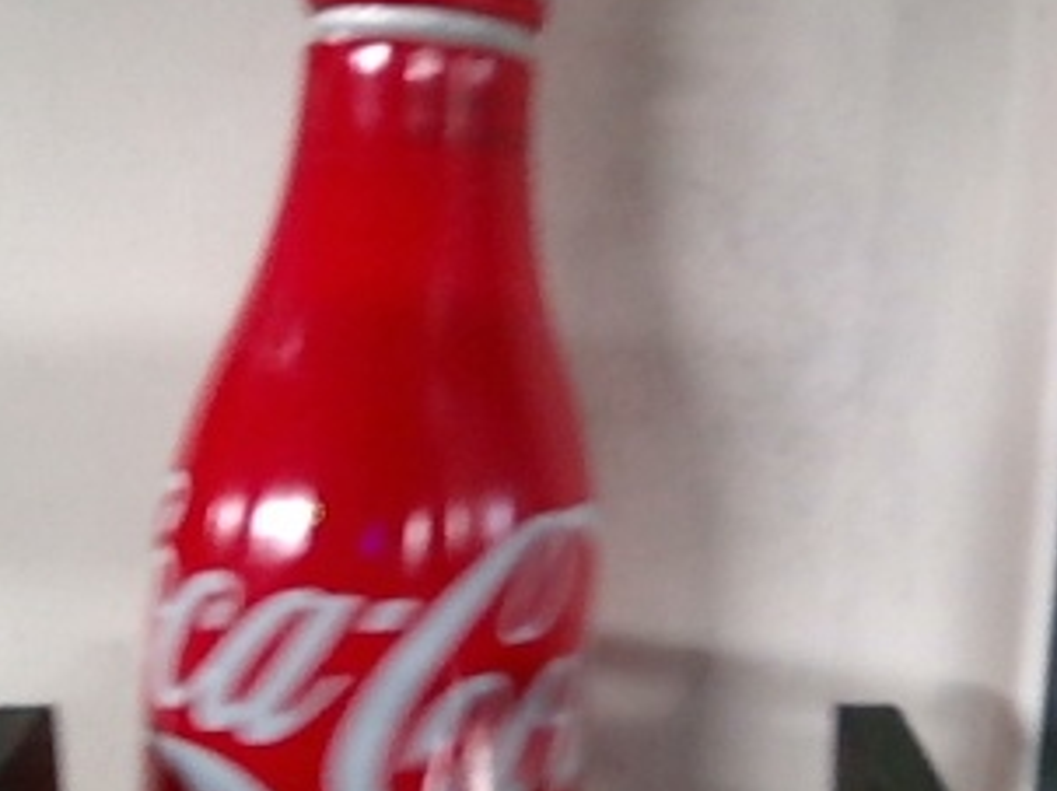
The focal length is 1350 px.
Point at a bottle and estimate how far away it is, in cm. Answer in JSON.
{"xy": [372, 600], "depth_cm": 13.9}
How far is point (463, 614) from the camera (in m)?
0.141
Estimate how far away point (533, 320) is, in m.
0.160
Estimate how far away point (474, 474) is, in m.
0.145
